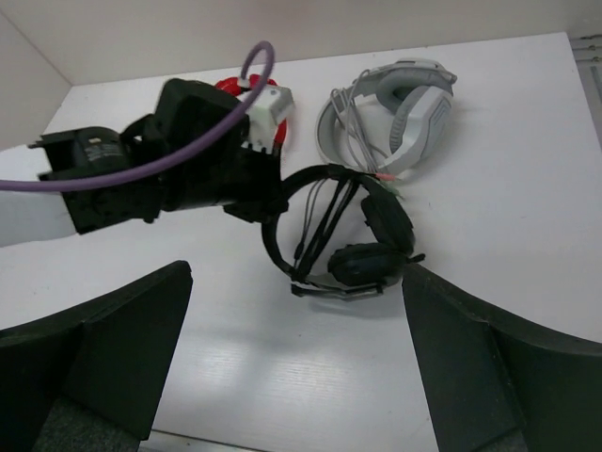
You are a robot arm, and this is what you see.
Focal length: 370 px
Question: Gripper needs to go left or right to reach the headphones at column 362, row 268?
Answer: Right

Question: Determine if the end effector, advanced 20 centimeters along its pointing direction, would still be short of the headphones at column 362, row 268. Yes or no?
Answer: No

